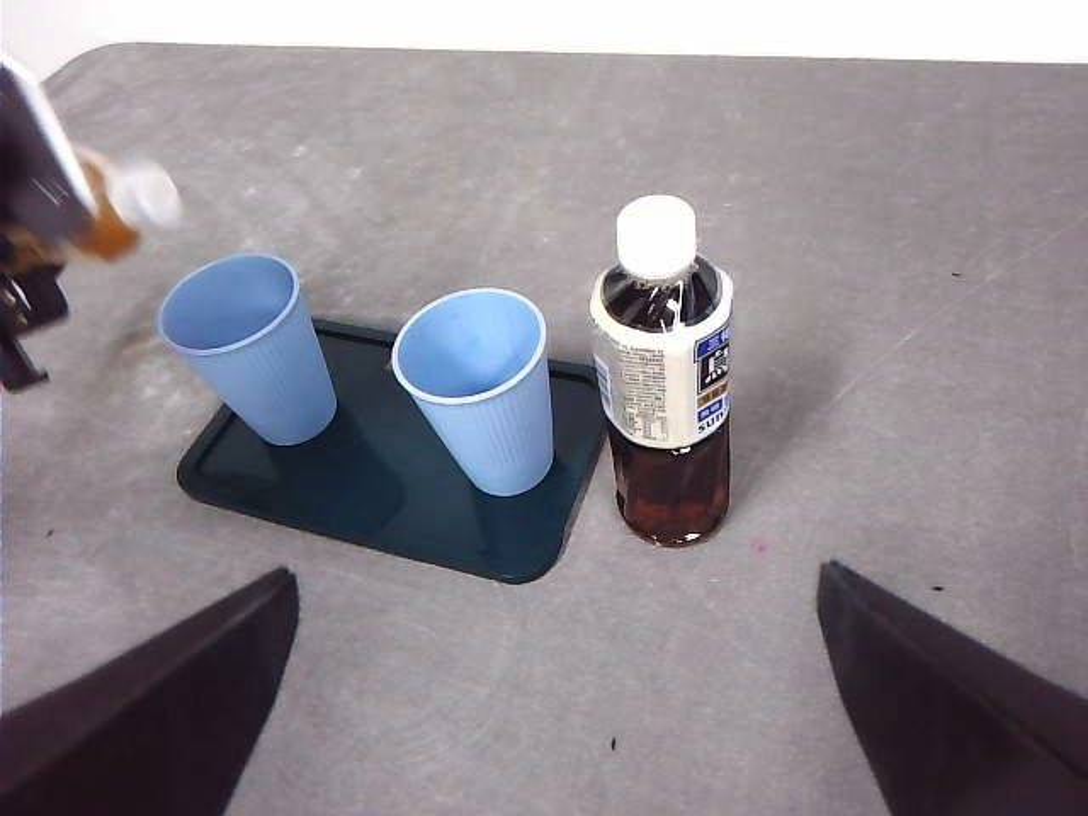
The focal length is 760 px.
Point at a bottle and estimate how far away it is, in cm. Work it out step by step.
Position in the image: (663, 305)
Opposite edges: (597, 371), (728, 371)
Apparent span = 728 − 597 = 131 px
Actual span ≈ 5.7 cm
Distance = focal length × actual span / apparent span = 760 × 5.7 / 131 = 33.1 cm
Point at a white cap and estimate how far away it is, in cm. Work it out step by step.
Position in the image: (655, 225)
Opposite edges: (657, 194), (657, 279)
Apparent span = 279 − 194 = 85 px
Actual span ≈ 3.3 cm
Distance = focal length × actual span / apparent span = 760 × 3.3 / 85 = 29.5 cm
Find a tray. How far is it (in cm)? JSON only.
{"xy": [376, 483], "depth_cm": 48.1}
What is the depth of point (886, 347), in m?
0.500
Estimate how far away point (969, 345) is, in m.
0.491
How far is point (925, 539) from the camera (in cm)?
41.6
